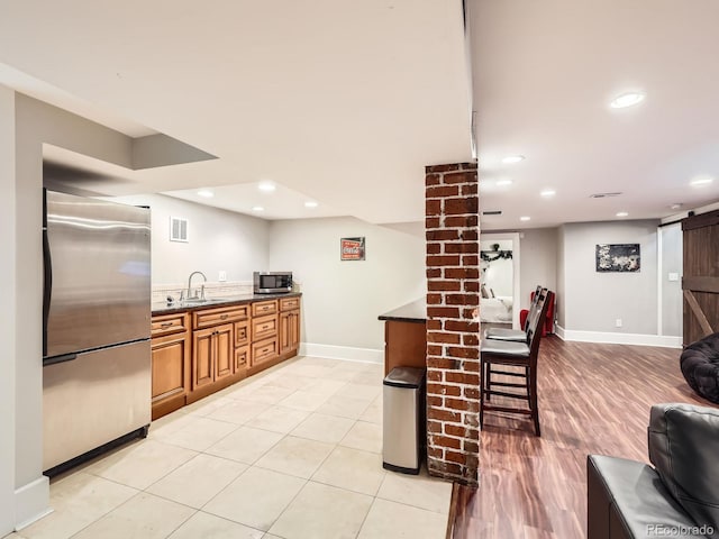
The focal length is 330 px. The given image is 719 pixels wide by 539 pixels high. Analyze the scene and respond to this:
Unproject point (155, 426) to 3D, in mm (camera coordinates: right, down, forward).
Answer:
(-1717, 1320, 2820)

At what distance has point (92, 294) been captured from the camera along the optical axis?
2.21 meters

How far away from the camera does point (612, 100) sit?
1754 millimetres

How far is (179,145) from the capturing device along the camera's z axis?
221 cm

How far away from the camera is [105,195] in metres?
3.02

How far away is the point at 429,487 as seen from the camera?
1982 mm

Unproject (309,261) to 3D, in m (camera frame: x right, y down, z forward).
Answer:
(-0.79, -0.13, 5.29)

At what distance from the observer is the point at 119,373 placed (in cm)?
242

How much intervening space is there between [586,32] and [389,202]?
2.05 meters

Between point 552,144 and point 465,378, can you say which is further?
point 552,144

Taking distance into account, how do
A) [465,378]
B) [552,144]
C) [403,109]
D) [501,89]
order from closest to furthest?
1. [403,109]
2. [501,89]
3. [465,378]
4. [552,144]

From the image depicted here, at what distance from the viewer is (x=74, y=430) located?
2156mm

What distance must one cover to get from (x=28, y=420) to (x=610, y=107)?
11.6 ft

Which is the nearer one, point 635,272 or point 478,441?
point 478,441

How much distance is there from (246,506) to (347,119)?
6.78 feet

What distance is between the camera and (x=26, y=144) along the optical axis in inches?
69.5

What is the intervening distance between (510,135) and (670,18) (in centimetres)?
104

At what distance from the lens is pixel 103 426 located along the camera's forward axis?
2.32m

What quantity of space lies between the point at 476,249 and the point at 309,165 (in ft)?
3.65

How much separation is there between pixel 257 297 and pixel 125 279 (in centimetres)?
207

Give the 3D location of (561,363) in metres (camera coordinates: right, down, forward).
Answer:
(2.82, 1.31, 4.69)

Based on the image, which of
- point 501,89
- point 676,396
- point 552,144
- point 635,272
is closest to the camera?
point 501,89
